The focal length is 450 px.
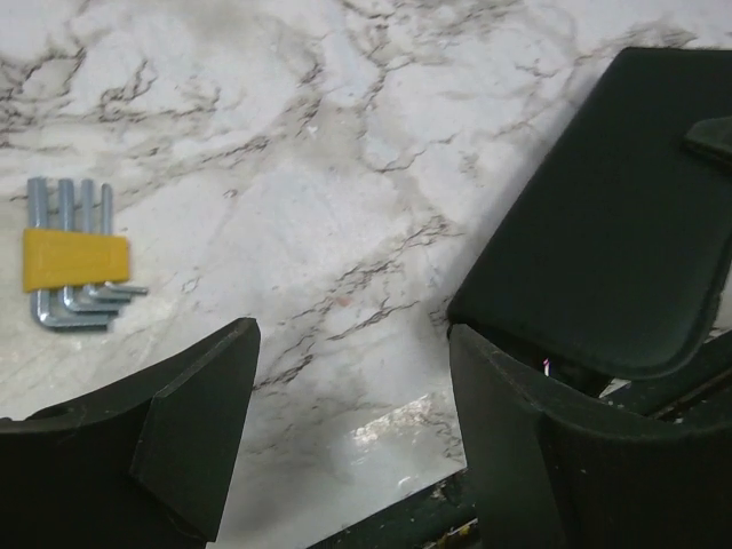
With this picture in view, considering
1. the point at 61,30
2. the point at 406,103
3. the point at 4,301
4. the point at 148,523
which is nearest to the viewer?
the point at 148,523

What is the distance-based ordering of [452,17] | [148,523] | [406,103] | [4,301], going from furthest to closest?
[452,17], [406,103], [4,301], [148,523]

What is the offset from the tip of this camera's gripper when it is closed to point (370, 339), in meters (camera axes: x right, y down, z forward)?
(0.007, 0.008, 0.054)

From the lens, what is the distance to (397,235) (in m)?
0.22

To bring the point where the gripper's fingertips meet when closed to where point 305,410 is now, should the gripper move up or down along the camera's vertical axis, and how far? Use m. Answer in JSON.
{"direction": "down", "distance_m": 0.036}

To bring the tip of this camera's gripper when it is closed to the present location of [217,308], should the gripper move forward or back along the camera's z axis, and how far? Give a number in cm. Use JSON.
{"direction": "forward", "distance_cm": 3.5}

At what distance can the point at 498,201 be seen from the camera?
9.59 inches

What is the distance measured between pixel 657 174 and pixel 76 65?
10.13 inches

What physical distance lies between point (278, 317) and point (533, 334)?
0.346 ft

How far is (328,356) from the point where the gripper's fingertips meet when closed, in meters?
0.05

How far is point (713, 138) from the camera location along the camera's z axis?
197 millimetres

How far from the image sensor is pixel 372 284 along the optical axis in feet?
0.69

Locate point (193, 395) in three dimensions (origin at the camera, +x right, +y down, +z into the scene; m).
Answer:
(-0.037, 0.024, 0.095)

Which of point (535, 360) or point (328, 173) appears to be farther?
point (328, 173)

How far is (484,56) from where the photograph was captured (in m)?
0.26

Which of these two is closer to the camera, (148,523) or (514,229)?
(148,523)

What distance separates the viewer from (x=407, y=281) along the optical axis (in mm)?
215

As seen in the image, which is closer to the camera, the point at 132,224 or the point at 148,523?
the point at 148,523

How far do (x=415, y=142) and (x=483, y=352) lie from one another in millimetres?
151

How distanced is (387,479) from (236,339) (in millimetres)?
107

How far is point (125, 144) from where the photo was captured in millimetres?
185

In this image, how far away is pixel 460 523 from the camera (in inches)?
8.33

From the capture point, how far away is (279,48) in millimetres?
219

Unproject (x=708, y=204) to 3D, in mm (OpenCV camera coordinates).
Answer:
(143, -32, 186)

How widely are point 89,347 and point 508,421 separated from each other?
0.504 ft

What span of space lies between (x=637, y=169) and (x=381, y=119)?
0.408 ft

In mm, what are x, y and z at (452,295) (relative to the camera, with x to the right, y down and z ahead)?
(41, 8, 222)
